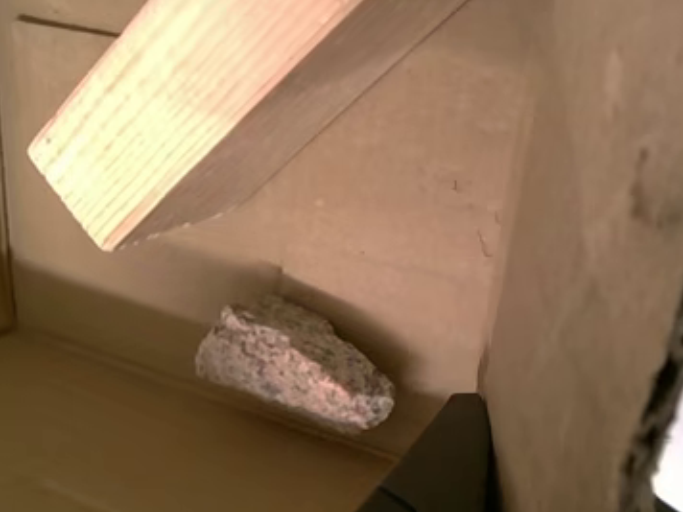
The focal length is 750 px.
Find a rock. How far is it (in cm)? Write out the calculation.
Position in the image: (277, 353)
Opposite edges: (214, 327), (393, 399)
Apparent size = √((393 − 214)² + (399 − 327)²) = 193 px
Real size ≈ 6.4 cm
Depth = focal length × real size / apparent size = 750 × 6.4 / 193 = 24.9 cm
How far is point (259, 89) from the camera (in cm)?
17.1
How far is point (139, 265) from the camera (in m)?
0.28
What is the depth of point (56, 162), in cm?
19.5
